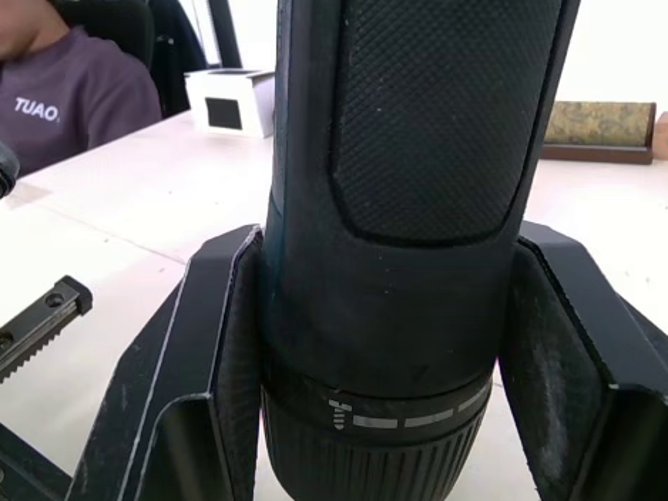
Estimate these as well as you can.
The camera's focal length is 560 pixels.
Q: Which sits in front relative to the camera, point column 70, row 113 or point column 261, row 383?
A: point column 261, row 383
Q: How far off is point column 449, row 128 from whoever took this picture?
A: 2.5 in
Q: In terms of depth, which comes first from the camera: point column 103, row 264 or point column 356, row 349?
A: point column 356, row 349
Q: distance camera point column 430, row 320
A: 2.9 in
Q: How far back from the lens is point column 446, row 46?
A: 2.3 in
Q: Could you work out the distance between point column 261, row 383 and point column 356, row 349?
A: 0.8 in
